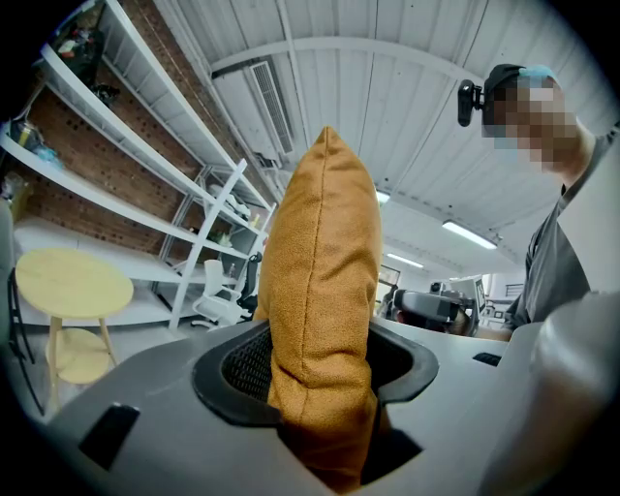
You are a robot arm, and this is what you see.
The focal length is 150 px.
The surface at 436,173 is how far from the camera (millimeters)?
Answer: 1452 mm
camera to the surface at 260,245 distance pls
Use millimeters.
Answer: 2455 mm
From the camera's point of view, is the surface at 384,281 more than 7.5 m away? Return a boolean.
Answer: False
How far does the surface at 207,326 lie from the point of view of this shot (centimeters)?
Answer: 138.4 cm
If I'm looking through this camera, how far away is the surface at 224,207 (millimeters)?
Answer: 1409 mm
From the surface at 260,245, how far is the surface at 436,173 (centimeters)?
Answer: 286.6 cm
